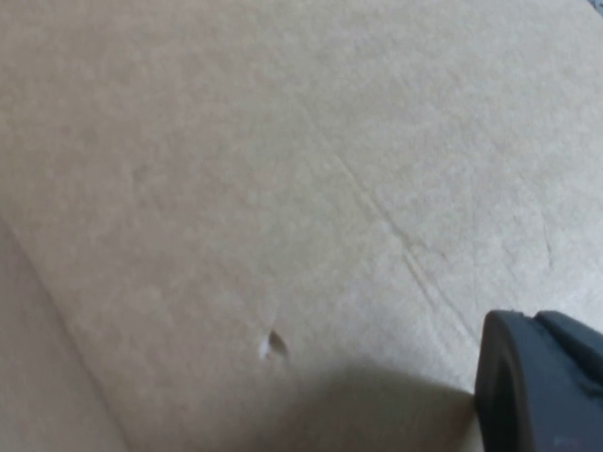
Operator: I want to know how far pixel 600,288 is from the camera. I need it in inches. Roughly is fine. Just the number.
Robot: 6
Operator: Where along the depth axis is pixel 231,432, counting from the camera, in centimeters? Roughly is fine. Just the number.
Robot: 9
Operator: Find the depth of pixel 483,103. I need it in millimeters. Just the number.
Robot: 188
